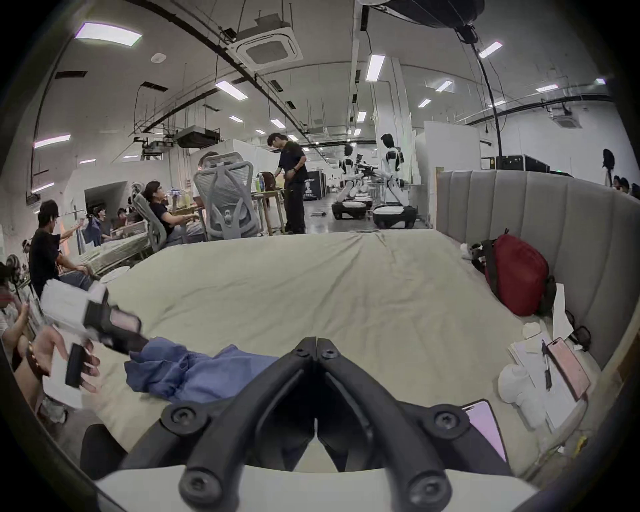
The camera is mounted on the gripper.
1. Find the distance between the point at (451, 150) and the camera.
219.5 cm
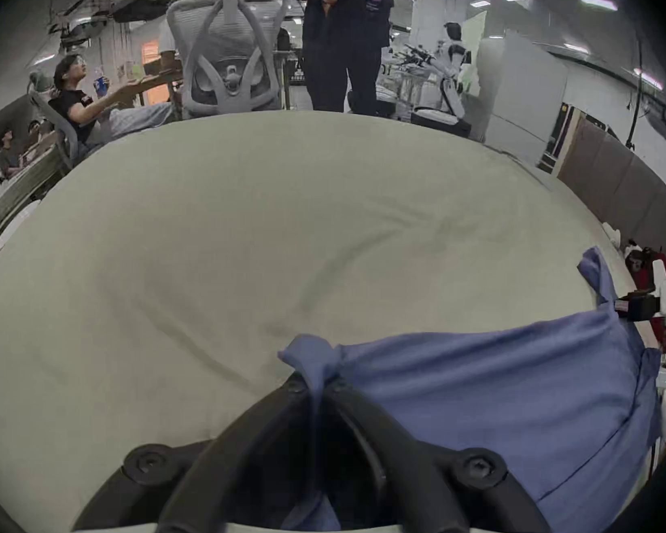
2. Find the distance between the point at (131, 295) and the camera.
14.0 cm
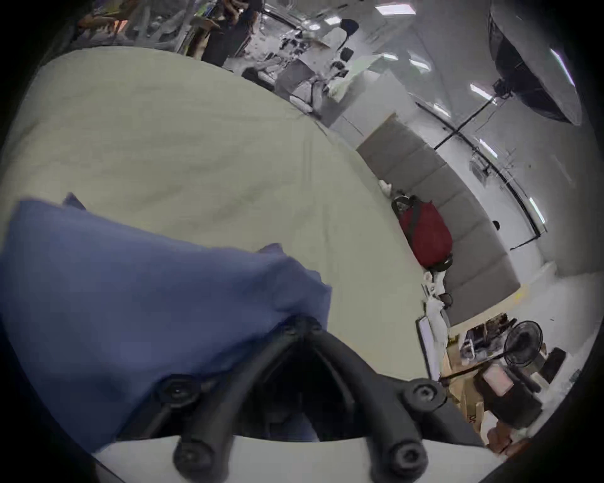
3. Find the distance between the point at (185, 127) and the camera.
15.9 cm
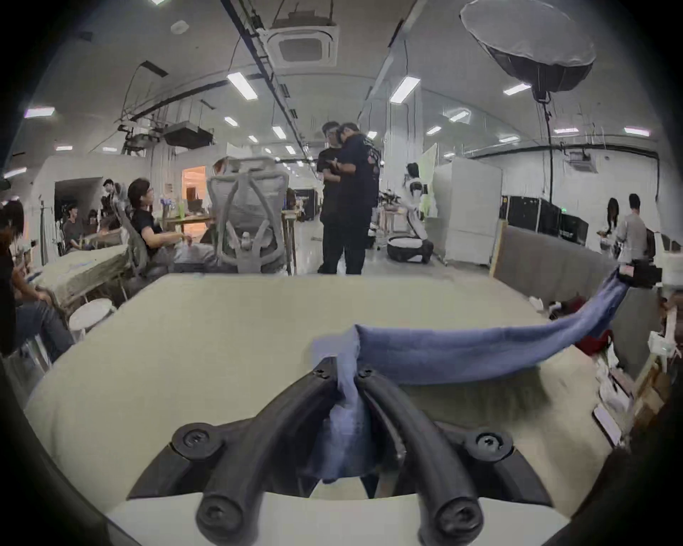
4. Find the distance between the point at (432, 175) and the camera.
320.2 cm
